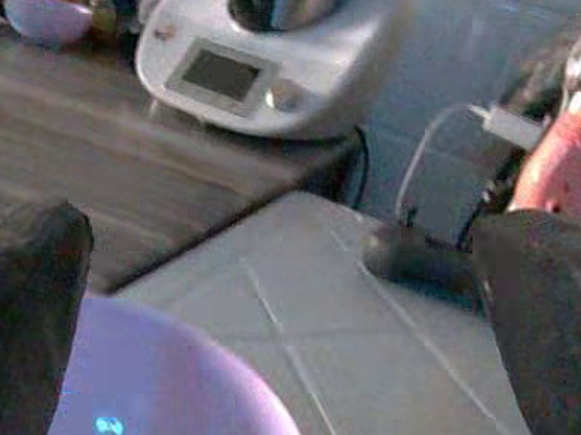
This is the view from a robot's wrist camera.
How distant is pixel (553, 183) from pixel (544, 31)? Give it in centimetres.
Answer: 47.9 cm.
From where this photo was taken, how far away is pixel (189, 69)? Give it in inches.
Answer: 28.9 in.
